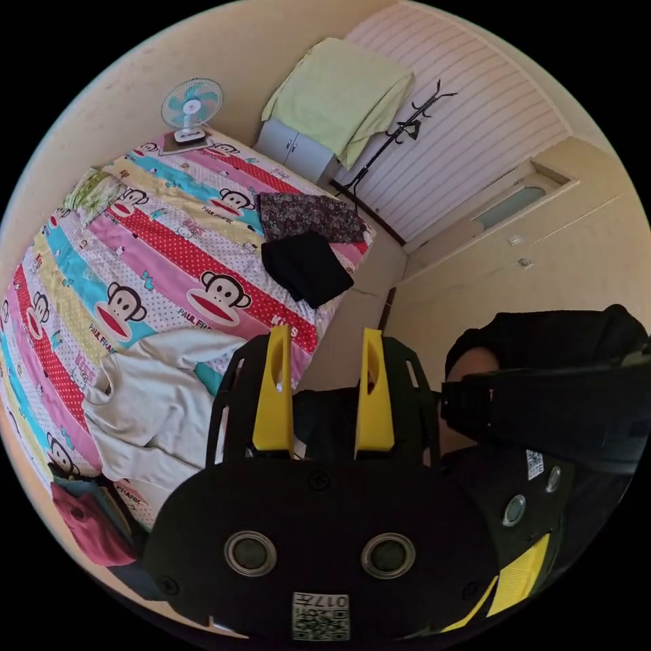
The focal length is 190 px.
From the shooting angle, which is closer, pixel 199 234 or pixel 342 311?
pixel 199 234

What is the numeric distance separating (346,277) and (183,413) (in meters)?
0.826

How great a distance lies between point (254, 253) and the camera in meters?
0.732

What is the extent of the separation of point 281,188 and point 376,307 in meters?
1.444

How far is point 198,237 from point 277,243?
1.115ft

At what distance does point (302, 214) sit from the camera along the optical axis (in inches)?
34.28

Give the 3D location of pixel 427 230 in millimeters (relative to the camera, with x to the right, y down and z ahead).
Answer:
(1354, -1388, 2210)

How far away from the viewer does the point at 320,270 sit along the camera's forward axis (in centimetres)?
79.6

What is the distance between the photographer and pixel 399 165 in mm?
1585

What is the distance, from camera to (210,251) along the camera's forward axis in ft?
2.081

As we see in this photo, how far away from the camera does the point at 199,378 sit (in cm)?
51.5

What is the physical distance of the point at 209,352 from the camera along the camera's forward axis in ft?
1.812

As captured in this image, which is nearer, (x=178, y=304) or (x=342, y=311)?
(x=178, y=304)

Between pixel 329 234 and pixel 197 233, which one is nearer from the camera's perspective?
pixel 197 233

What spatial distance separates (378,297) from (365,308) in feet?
0.899

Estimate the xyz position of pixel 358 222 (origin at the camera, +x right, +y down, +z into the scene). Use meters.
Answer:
(0.182, -0.669, 1.062)

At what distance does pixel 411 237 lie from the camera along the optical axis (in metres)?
2.482

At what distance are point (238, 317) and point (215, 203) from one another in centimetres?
59.7

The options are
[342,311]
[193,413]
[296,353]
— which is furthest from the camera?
[342,311]

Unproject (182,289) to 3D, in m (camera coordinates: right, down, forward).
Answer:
(-0.524, -0.151, 0.556)

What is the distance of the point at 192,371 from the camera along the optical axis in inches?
20.00

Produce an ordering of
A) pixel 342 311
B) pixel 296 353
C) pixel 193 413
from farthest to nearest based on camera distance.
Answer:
pixel 342 311
pixel 296 353
pixel 193 413

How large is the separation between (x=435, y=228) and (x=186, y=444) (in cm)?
305.0
